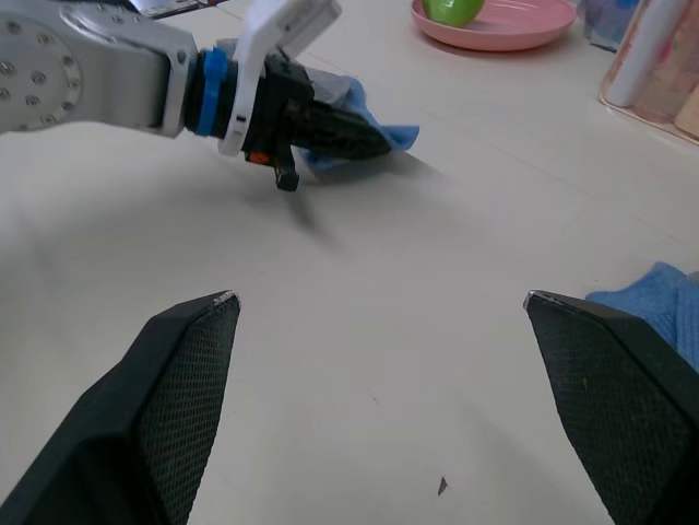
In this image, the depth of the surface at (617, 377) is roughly 7.0 cm.
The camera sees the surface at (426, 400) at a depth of 19.5 cm.
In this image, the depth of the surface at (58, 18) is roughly 20.4 cm.
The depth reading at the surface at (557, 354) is 8.9 cm.
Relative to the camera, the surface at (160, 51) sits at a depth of 22.6 cm.
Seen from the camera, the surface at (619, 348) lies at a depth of 6.9 cm.
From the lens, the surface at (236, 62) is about 24.3 cm away.
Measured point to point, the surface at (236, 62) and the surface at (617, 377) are 24.4 cm apart.
